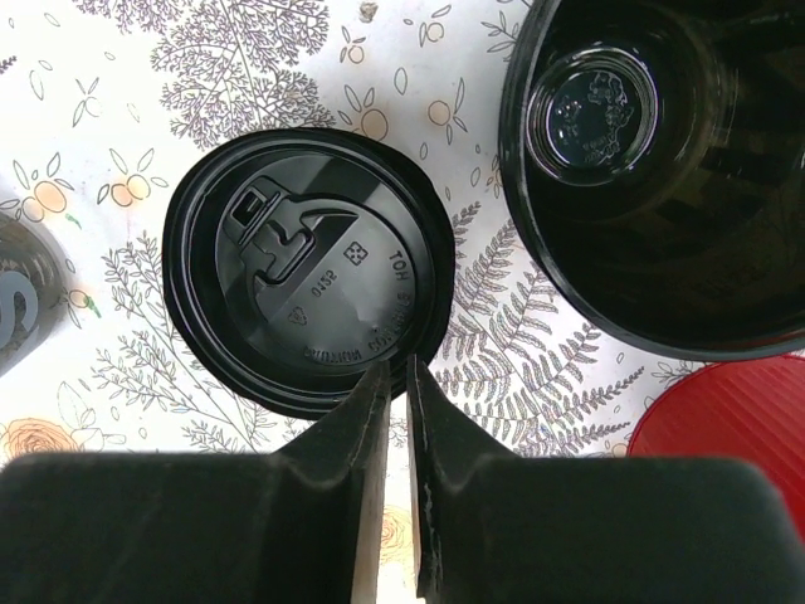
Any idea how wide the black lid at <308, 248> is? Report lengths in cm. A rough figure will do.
About 9 centimetres.
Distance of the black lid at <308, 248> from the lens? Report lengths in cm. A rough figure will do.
Looks like 16 centimetres.
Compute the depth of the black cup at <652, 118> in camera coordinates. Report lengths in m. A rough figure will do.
It's roughly 0.17 metres from the lens.
